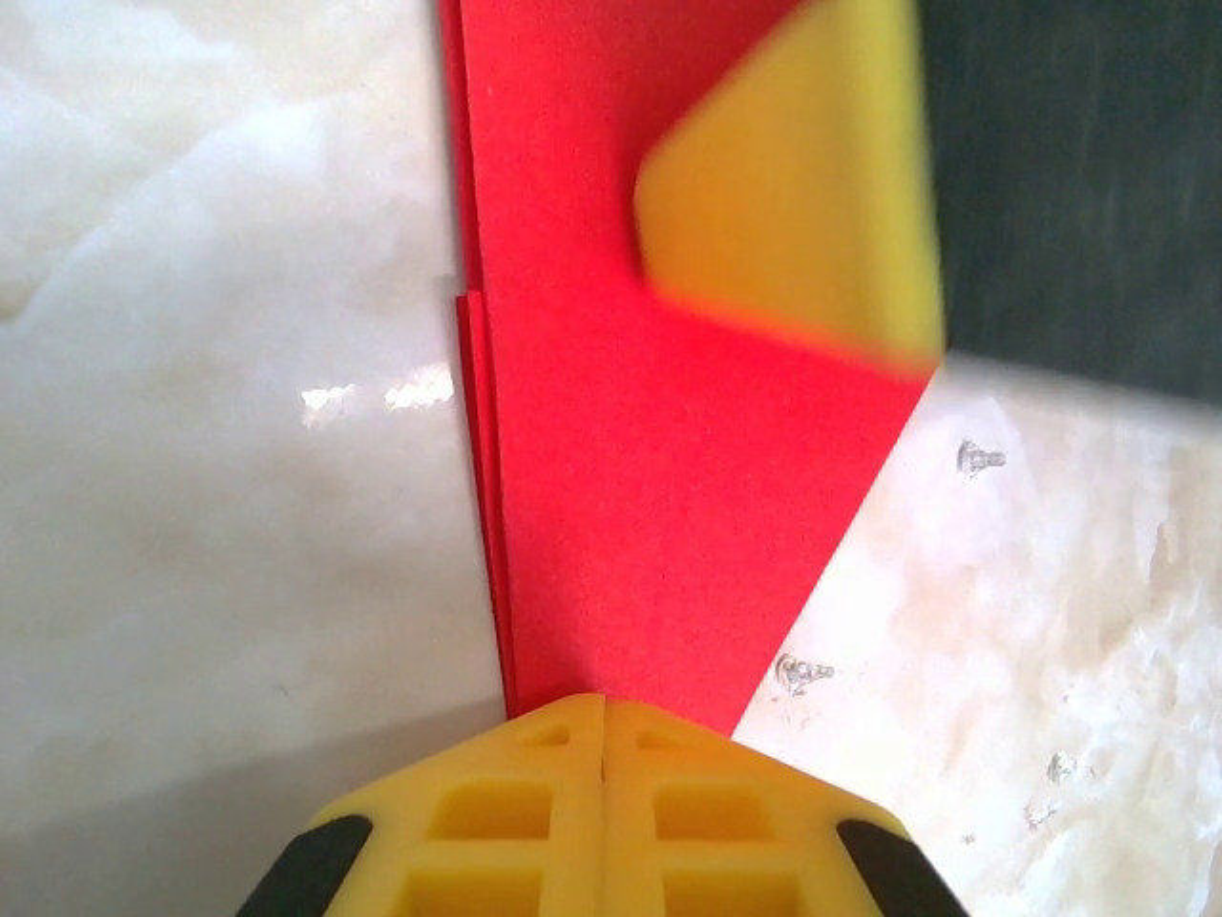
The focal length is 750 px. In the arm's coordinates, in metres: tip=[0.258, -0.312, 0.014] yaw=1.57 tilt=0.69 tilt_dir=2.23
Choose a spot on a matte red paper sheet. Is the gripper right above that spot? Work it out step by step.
Matte red paper sheet: pixel (676, 467)
Going straight down, the gripper lands at: (592, 731)
Gap right in the picture ≈ 0.011 m
Gap up in the picture ≈ 0.034 m
Picture right, in the arm's axes = (cos(yaw), sin(yaw)) = (cos(1.57), sin(1.57)) = (0.001, 1.000)
Picture up, in the arm's axes = (-sin(yaw), cos(yaw)) = (-1.000, 0.001)
Move = gap right × picture right + gap up × picture up = 0.011 × (0.001, 1.000) + 0.034 × (-1.000, 0.001) = (-0.034, 0.011) m
New position = tip + move = (0.258, -0.312) + (-0.034, 0.011) = (0.224, -0.301) m
Distance to move = √((-0.034)² + 0.011²) = 0.036 m
Lined up (within 0.02 m)? 0.036 ≥ 0.02, so no
